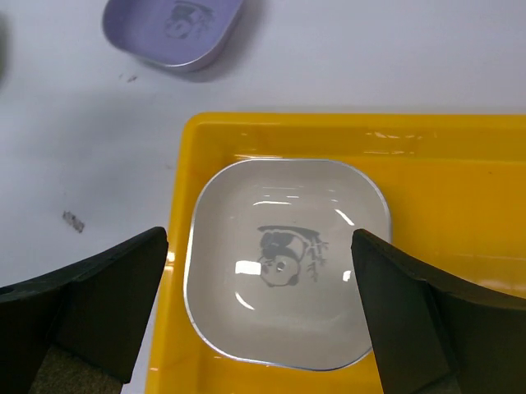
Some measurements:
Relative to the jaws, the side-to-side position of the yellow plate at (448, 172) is 160 mm to the right.
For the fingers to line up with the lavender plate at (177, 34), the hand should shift 99 mm to the left.
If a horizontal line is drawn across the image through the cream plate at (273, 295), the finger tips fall above it.
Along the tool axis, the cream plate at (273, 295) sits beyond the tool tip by 21 mm.
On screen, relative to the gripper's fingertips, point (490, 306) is lower.
